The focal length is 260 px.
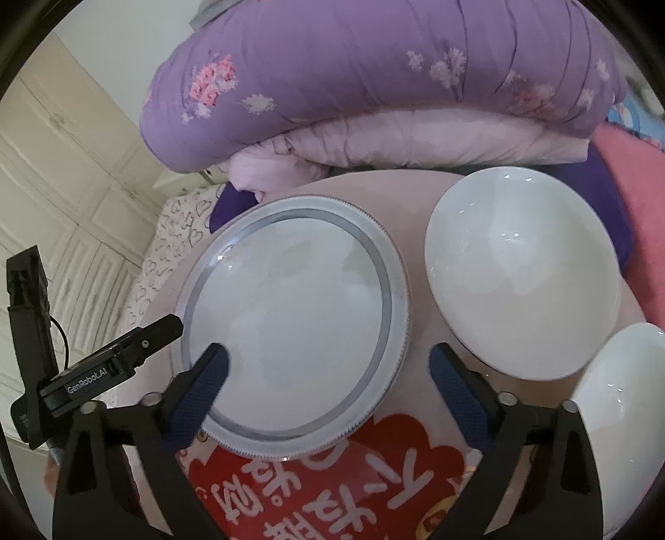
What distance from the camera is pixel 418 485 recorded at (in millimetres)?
102

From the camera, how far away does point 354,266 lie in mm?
176

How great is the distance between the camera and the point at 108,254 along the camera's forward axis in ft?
3.57

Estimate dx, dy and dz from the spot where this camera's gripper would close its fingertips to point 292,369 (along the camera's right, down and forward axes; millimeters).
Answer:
(-24, 27, 34)

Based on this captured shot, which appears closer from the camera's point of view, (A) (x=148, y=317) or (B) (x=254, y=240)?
(B) (x=254, y=240)

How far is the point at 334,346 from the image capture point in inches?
6.27

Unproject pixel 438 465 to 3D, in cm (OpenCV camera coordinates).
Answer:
(6.3, 10.7, 10.4)

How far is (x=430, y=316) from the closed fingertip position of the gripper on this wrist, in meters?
0.07

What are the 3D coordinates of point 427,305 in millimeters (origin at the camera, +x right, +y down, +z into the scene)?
(63, 19, 150)

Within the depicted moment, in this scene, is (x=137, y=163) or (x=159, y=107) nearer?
(x=159, y=107)

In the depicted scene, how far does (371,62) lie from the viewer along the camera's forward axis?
21.9cm

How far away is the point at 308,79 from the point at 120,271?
5.016ft

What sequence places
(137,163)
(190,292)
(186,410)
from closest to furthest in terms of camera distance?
(186,410)
(190,292)
(137,163)

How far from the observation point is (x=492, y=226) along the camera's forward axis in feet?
0.38

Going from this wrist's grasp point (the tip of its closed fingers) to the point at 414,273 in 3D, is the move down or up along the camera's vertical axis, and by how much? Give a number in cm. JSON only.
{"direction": "up", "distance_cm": 3.7}

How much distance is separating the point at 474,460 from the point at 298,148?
486mm

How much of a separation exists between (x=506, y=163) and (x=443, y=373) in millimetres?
430

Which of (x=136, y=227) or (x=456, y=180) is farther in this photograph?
(x=136, y=227)

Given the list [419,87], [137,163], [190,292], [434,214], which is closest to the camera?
[434,214]

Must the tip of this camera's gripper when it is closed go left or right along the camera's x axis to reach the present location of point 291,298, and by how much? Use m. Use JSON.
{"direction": "left", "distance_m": 0.027}

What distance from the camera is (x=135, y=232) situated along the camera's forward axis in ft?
4.07

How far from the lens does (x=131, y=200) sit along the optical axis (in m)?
1.18

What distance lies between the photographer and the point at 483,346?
8.3 cm

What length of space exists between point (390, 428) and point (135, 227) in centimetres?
168.6

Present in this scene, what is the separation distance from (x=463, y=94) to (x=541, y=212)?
249 mm

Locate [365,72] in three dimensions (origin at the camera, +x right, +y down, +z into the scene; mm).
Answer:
(47, -243, 234)

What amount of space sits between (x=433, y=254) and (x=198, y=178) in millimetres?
1151
